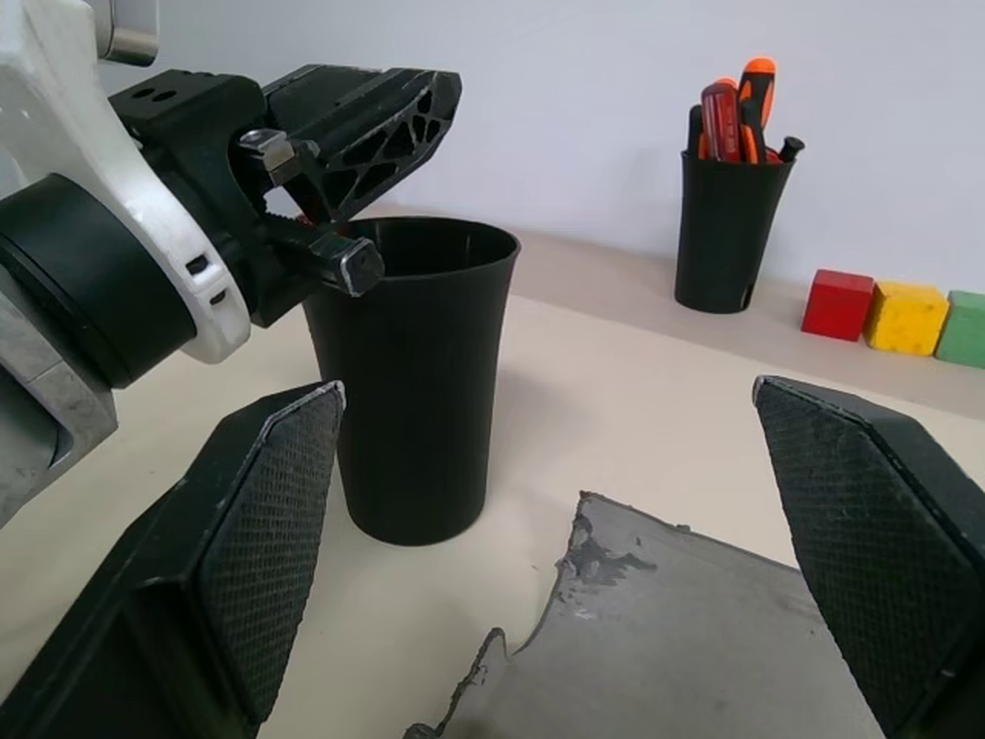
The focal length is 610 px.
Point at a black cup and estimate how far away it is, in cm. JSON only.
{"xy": [408, 391], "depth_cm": 20.5}
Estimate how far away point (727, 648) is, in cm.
19.4
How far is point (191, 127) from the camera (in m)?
0.13
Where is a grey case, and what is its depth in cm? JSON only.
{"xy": [693, 645], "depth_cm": 19.6}
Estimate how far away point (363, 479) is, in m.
0.23
